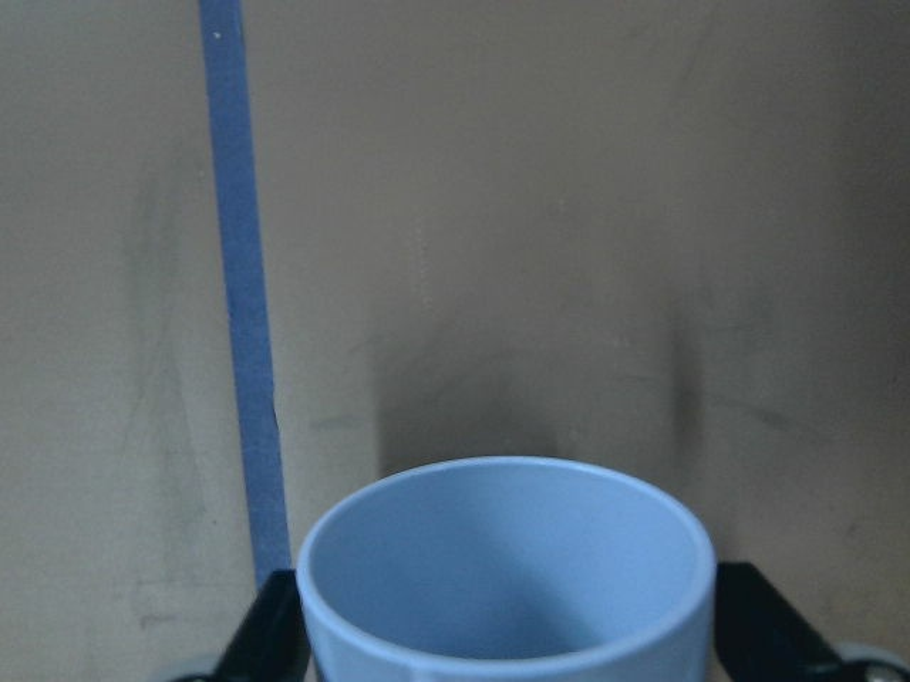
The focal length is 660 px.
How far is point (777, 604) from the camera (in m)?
0.123
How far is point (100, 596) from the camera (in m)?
0.176
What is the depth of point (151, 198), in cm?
16.4
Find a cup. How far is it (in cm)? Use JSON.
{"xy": [478, 569], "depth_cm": 16.3}
